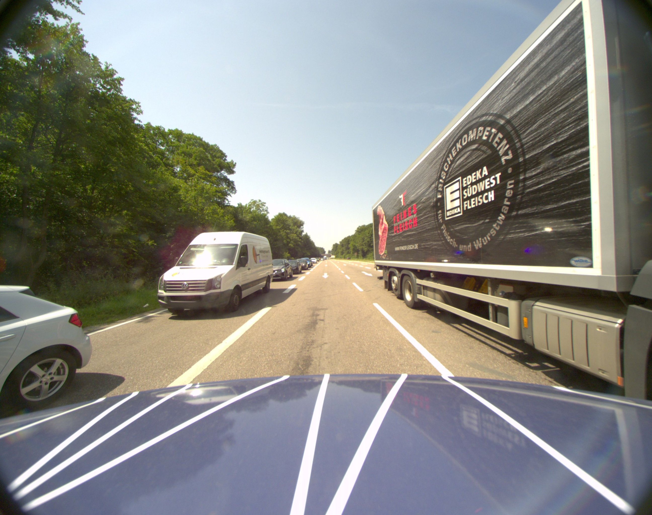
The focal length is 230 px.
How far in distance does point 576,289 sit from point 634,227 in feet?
2.01

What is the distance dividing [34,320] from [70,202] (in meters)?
16.8

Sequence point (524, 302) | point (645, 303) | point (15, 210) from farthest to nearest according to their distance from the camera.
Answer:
point (15, 210), point (524, 302), point (645, 303)

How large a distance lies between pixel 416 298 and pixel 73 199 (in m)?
19.8

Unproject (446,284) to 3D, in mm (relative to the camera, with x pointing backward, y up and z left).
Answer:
(-5345, -569, -2773)

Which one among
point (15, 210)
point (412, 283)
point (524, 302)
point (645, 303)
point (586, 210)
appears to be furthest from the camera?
point (15, 210)

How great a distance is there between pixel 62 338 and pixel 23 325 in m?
0.38

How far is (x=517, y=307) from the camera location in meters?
3.52

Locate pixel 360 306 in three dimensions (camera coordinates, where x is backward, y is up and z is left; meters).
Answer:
(-7.66, -1.55, -1.09)

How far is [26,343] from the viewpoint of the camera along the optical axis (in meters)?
2.40

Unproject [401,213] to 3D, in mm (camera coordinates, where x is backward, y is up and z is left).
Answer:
(-6415, 1293, -2072)

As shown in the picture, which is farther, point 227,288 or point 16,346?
point 227,288

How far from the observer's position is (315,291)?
37.0 ft

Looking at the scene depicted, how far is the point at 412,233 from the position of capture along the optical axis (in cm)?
572

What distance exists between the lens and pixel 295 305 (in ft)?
26.4

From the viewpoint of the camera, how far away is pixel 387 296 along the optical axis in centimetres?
934

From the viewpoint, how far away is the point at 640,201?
1.77m

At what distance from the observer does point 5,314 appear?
2409 mm

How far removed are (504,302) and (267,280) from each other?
9153mm

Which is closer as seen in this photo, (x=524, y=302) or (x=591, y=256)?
(x=591, y=256)

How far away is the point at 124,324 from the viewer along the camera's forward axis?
6.44m

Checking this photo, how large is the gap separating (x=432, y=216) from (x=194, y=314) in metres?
6.15

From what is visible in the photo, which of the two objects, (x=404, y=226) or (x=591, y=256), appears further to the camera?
(x=404, y=226)
